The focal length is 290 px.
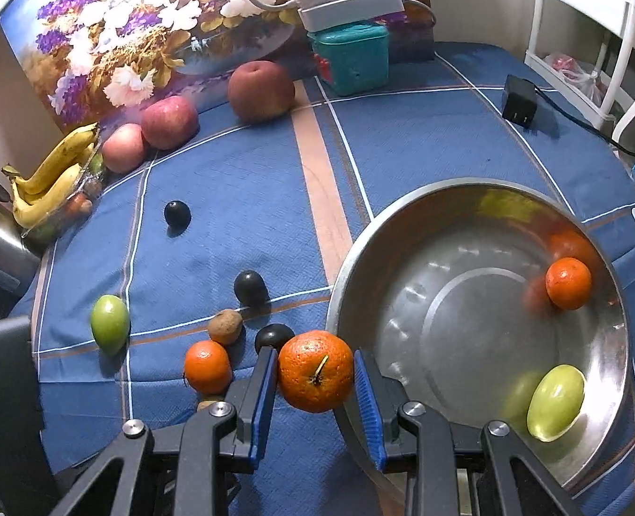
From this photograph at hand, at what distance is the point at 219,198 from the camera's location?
263 mm

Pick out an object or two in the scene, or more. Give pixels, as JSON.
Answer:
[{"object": "steel bowl", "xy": [606, 367]}, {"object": "green fruit", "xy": [555, 401]}]

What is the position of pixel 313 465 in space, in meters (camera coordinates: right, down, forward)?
(-0.002, 0.131, 0.149)

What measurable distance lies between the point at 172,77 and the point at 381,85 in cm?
27.6

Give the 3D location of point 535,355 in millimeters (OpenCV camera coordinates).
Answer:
(155, 65, 152)

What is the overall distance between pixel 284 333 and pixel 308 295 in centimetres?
3.7

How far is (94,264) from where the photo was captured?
0.873 ft

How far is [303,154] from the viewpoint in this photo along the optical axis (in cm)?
26.8

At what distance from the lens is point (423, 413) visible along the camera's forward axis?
0.237 ft

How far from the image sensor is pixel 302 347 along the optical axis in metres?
0.115

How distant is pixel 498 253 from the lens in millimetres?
191

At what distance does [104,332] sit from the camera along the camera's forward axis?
0.190 m

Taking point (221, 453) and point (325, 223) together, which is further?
point (325, 223)

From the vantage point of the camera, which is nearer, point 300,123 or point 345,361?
point 345,361

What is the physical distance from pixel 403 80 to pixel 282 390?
370 millimetres

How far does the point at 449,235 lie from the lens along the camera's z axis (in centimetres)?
20.0

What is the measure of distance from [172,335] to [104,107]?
0.364 m
